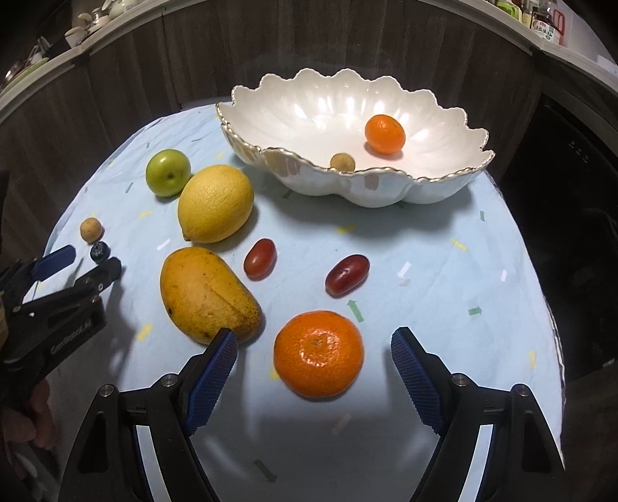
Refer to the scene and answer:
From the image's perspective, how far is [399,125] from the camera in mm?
226

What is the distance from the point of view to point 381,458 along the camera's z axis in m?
0.092

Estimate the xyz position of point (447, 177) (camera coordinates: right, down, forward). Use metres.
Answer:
(0.090, -0.049, 0.135)

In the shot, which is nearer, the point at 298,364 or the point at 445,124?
the point at 298,364

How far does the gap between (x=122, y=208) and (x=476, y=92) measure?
2.479 ft

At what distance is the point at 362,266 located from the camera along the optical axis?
0.505ft

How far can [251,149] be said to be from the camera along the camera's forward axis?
16.1 cm

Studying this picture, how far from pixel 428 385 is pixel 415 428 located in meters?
0.064

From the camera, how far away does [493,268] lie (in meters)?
0.163

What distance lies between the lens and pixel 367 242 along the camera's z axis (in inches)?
7.19

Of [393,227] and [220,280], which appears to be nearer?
[220,280]

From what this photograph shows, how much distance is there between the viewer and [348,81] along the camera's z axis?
296 millimetres

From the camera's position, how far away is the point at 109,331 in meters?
0.130

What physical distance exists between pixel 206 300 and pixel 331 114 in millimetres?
301

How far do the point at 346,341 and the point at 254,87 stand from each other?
64.8 cm

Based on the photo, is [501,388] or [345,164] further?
[345,164]

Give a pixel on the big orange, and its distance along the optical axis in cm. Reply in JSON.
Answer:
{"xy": [318, 354], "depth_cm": 10.2}

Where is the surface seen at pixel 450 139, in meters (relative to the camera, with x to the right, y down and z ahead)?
(0.167, -0.136, 0.233)
